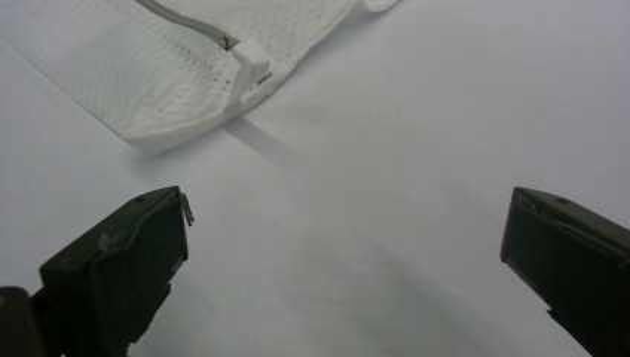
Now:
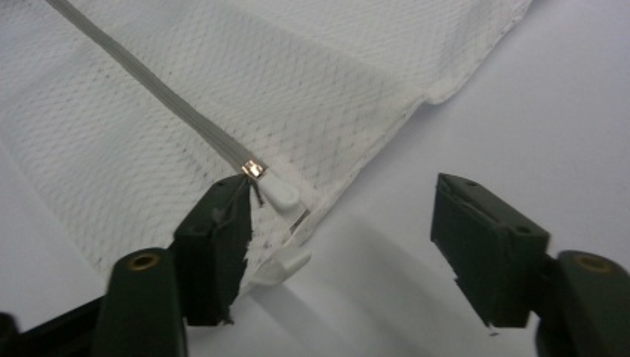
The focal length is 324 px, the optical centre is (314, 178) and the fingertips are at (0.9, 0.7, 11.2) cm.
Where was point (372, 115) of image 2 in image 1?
[320, 8]
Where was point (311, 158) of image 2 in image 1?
[273, 38]
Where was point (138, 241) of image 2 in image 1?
[137, 84]
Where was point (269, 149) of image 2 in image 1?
[241, 31]
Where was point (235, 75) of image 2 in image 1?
out of view
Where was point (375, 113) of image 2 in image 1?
[322, 7]
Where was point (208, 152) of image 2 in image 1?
[191, 35]
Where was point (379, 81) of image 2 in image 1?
out of view
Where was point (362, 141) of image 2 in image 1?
[313, 27]
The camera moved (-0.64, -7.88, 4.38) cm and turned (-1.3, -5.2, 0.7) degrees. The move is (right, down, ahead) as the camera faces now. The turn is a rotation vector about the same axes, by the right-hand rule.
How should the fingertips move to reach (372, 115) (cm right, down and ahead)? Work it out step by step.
In image 1: (320, 8)
Lens distortion: small
Without the rotation = (320, 8) rotated by (1.3, 5.2, -0.7) degrees = (348, -3)
Parallax in y = -3 − 115 = -118 px
Pixels from centre = -3 − 178 = -181 px
Depth = (focal length × move down − pixels from centre × move ahead) / parallax = (324 × (-7.88) − (-181) × 4.38) / (-118) = (-2553.12 − (-792.78)) / (-118) = -1760.34 / (-118) = 14.9 cm
Right of the camera = (x − centre x) × depth / focal length = (372 − 314) × 14.9 / 324 = 2.7 cm
Down from the camera = (y − centre y) × depth / focal length = (115 − 178) × 14.9 / 324 = -2.9 cm
From the fingertips = (right, down, depth) − fingertips = (2.7, -2.9, 14.9) − (0.9, 0.7, 11.2) = (1.8, -3.6, 3.7) cm
Is that point where the fingertips would close? no
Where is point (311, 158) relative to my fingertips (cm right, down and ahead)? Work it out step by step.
In image 1: (273, 38)
Lens distortion: small
Without the rotation = (273, 38) rotated by (1.3, 5.2, -0.7) degrees = (301, 31)
Parallax in y = 31 − 158 = -127 px
Pixels from centre = 31 − 178 = -147 px
Depth = (focal length × move down − pixels from centre × move ahead) / parallax = (324 × (-7.88) − (-147) × 4.38) / (-127) = (-2553.12 − (-643.86)) / (-127) = -1909.26 / (-127) = 15.0 cm
Right of the camera = (x − centre x) × depth / focal length = (311 − 314) × 15.0 / 324 = -0.1 cm
Down from the camera = (y − centre y) × depth / focal length = (158 − 178) × 15.0 / 324 = -0.9 cm
From the fingertips = (right, down, depth) − fingertips = (-0.1, -0.9, 15.0) − (0.9, 0.7, 11.2) = (-1.0, -1.6, 3.8) cm
Is that point where the fingertips would close? no
